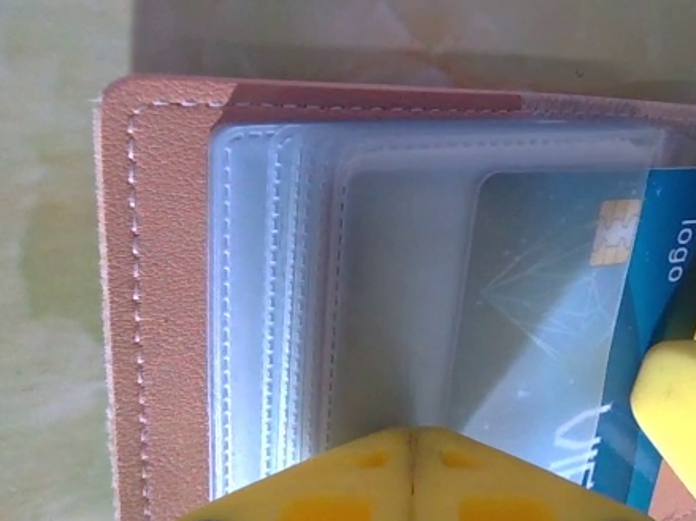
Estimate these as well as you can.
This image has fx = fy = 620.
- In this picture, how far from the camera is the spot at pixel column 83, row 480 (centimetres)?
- About 9.2 cm.
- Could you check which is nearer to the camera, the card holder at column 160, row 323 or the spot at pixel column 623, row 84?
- The card holder at column 160, row 323 is the nearer one.
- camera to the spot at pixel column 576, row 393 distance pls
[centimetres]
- The camera is 10.4 cm from the spot at pixel column 576, row 393.
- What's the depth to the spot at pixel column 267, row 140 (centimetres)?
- 7.4 cm.
